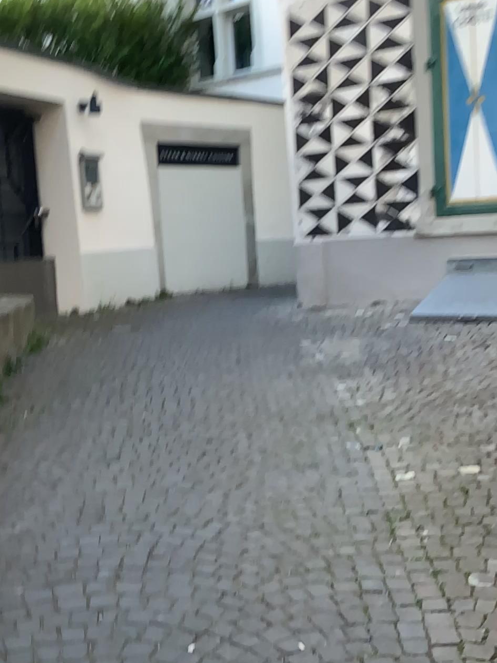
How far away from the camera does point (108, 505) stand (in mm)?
3203

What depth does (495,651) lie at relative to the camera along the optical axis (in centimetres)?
224

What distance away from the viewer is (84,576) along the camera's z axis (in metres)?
2.64

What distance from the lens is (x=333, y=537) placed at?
2.96m

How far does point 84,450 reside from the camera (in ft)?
12.7

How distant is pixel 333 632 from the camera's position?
236 centimetres

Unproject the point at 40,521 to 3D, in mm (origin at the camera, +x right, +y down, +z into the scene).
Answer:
(-753, 689, 3056)

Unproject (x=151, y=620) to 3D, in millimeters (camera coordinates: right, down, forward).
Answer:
(-275, 818, 2403)

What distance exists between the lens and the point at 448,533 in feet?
9.68

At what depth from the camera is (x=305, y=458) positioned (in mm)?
3801

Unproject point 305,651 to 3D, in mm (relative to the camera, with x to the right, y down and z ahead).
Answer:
(151, 847, 2261)

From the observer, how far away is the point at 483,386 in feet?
15.4

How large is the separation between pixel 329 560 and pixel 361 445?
122 centimetres
